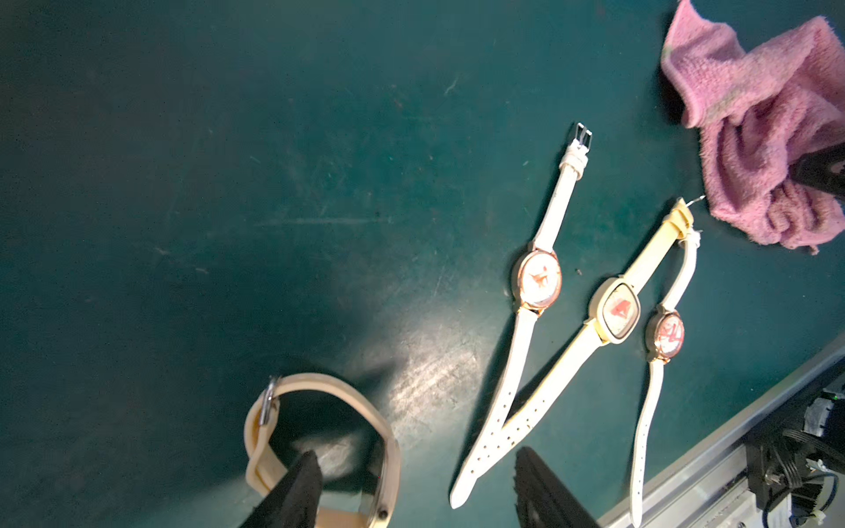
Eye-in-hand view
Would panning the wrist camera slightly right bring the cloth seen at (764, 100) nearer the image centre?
yes
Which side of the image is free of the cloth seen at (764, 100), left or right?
left
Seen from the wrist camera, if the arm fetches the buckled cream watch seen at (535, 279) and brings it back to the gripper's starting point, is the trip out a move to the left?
no
